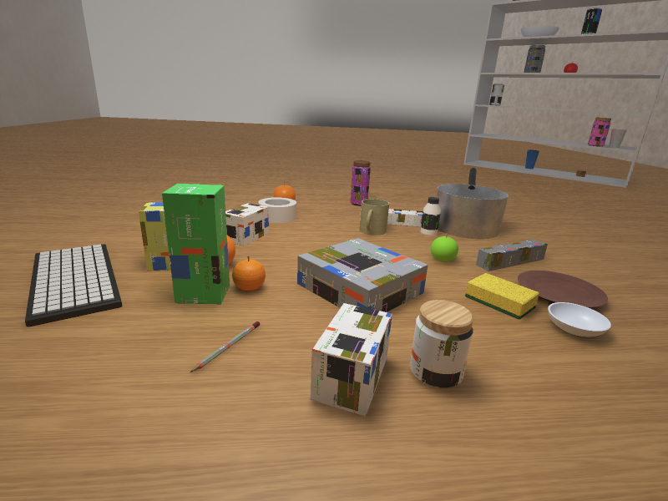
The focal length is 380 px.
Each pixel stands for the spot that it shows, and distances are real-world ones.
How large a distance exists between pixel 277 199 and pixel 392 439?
2.926 feet

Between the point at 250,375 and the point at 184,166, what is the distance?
1633mm

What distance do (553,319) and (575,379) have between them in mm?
133

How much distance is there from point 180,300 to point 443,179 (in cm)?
154.0

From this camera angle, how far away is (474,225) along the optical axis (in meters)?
1.065

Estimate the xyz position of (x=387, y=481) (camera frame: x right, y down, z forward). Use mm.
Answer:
(53, 227, 378)

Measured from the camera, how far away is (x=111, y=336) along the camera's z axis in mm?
575

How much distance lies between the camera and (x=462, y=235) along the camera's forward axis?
108.5cm

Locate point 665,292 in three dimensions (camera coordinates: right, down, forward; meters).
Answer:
(0.701, 0.089, 0.812)

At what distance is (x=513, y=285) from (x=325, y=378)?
0.458 metres

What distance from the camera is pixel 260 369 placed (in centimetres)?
52.3

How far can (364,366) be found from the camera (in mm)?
430

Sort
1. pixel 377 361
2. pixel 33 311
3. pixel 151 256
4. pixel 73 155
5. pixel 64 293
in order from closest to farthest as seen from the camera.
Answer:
1. pixel 377 361
2. pixel 33 311
3. pixel 64 293
4. pixel 151 256
5. pixel 73 155

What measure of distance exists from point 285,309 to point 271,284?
4.01 inches

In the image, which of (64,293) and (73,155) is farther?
(73,155)

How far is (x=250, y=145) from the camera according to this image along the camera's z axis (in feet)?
9.201

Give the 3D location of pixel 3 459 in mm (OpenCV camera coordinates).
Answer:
(-327, 207, 380)

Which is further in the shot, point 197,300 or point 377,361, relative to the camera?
point 197,300

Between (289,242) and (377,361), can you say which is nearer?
(377,361)

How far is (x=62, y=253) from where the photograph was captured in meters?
0.809

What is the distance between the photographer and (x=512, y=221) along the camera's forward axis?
4.145 ft

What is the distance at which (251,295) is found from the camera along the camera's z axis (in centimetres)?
71.5

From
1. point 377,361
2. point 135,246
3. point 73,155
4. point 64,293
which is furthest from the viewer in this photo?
point 73,155
